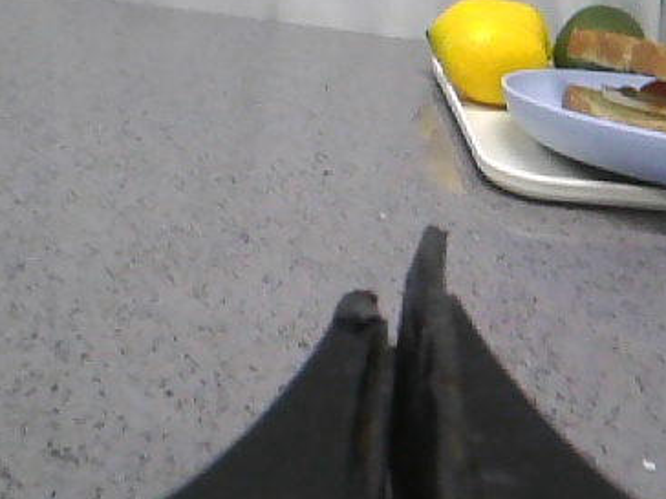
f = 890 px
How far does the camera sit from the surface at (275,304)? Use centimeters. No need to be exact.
~34 centimeters
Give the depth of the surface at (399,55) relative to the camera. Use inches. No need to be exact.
~28 inches
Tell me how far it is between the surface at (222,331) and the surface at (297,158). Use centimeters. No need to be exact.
~18 centimeters
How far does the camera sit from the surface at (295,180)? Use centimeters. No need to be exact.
~45 centimeters
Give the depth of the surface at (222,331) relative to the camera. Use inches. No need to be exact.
~13 inches
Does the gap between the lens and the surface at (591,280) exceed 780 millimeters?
no
